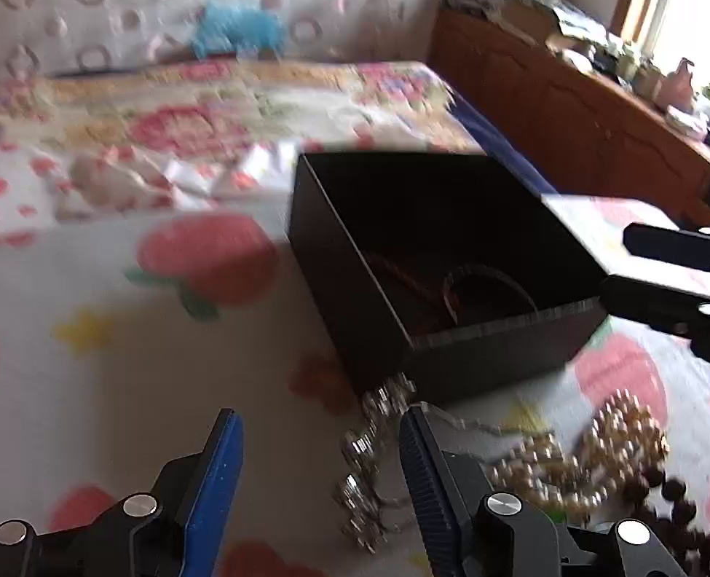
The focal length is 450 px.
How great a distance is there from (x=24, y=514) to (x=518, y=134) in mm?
1877

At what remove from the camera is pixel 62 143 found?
77.7 cm

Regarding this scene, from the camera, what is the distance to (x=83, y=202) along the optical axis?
0.624 m

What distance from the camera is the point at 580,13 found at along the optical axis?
145.3 cm

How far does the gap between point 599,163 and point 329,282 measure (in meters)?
1.488

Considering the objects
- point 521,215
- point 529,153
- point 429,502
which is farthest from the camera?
point 529,153

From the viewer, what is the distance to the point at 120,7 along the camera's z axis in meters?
1.371

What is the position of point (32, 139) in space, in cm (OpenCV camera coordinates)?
(-68.2, -33.1, 74.0)

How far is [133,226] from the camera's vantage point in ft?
0.777

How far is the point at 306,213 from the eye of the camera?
8.39 inches

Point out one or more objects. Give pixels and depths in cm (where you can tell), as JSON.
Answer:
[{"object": "black open box", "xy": [440, 257], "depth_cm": 26.2}, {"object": "wooden cabinet", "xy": [579, 104], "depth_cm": 135.6}, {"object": "silver chain", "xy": [368, 468]}, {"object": "pearl necklace", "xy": [593, 461]}]

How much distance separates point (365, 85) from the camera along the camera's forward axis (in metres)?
1.227

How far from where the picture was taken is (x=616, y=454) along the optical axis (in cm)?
17.9

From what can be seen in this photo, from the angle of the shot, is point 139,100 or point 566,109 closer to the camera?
point 139,100

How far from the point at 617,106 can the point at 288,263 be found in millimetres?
1465

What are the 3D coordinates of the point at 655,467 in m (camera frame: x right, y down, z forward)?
(0.150, 0.085, 0.171)

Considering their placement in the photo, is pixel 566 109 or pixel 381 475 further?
pixel 566 109

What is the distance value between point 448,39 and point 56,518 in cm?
228.7
